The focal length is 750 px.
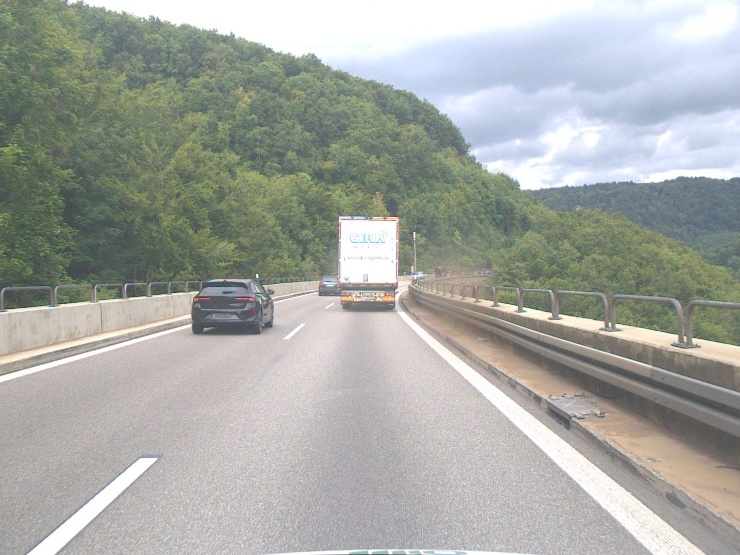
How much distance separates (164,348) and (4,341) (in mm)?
3491

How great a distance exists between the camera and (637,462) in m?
5.96

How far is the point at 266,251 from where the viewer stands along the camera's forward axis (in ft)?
184

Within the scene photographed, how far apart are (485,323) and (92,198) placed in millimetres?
32634

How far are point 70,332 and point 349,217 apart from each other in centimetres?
1681

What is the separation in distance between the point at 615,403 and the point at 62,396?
6.61m

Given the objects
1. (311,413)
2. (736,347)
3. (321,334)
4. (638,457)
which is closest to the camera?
(638,457)

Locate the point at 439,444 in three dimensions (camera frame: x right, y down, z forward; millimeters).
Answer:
(624, 1436, 6746)

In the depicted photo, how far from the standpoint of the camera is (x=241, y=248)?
175 ft

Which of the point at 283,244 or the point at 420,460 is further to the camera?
the point at 283,244

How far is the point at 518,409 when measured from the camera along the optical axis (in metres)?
8.53

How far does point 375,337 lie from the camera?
18281mm

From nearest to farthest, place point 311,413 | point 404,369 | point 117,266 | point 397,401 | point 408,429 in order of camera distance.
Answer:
point 408,429, point 311,413, point 397,401, point 404,369, point 117,266

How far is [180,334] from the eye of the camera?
1915 cm

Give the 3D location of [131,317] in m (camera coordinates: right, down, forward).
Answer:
(-6.36, 1.03, 19.89)

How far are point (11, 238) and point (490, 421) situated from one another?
22.1 meters

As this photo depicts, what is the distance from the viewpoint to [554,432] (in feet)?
24.1

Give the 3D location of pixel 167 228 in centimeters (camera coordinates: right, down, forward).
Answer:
(-1061, -245, 3912)

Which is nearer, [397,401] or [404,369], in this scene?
[397,401]

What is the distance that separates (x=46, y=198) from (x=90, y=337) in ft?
38.3

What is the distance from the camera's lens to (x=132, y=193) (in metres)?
40.7

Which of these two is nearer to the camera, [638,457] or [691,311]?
[638,457]

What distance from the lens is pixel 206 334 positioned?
19.2m
